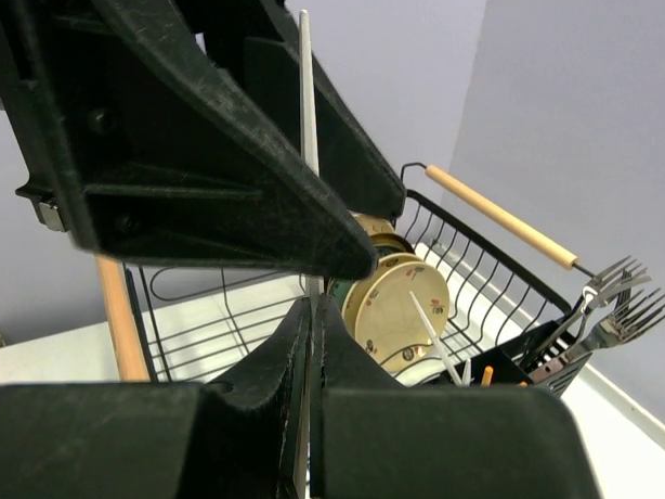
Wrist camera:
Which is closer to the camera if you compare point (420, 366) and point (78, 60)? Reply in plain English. point (78, 60)
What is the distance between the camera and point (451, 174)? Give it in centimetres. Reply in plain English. The depth is 79.9 cm.
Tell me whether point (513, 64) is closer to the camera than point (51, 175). No
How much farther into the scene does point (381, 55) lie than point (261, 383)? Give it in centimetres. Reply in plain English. Estimated 54.0 cm.
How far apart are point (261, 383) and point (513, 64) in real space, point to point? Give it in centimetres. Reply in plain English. Around 68.9 cm.
